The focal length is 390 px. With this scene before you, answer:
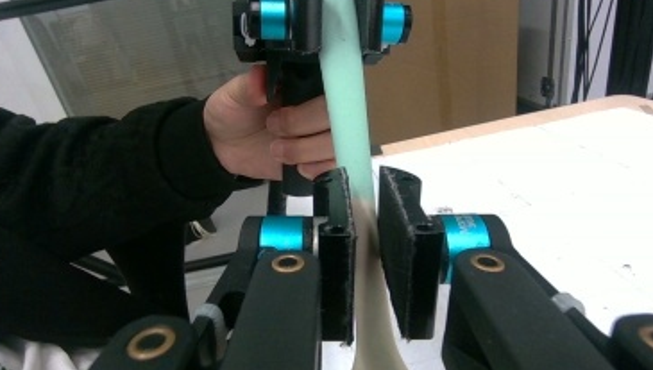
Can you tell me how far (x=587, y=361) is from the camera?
0.158 feet

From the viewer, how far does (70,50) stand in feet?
6.826

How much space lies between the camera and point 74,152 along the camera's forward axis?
0.345 metres

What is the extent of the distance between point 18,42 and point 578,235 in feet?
8.614

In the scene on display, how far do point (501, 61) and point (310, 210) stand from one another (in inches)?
69.23

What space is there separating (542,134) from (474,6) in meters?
1.458

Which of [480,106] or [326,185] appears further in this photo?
[480,106]

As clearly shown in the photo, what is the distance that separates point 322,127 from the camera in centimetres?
22.8

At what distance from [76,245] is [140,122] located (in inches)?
5.62

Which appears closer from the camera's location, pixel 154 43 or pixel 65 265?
pixel 65 265

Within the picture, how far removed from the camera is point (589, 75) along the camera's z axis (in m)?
1.213

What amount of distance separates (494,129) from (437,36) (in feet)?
4.378

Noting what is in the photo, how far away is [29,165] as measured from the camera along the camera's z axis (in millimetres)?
337

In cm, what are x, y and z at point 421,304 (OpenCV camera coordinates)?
(2.0, 2.5, 8.1)

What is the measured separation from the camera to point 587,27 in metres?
1.198

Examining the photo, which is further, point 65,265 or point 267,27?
point 65,265

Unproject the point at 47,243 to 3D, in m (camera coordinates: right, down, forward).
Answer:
(-0.256, 0.054, 0.352)

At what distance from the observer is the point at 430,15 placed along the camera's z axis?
1.731m

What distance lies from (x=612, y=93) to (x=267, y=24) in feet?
4.962

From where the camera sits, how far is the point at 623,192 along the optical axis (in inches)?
14.88

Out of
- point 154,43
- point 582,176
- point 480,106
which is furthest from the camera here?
point 154,43

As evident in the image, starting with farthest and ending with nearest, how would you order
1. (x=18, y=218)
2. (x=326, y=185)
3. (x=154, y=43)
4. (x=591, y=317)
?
1. (x=154, y=43)
2. (x=18, y=218)
3. (x=591, y=317)
4. (x=326, y=185)

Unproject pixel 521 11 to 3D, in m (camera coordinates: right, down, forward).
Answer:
(1.062, -0.947, 2.119)
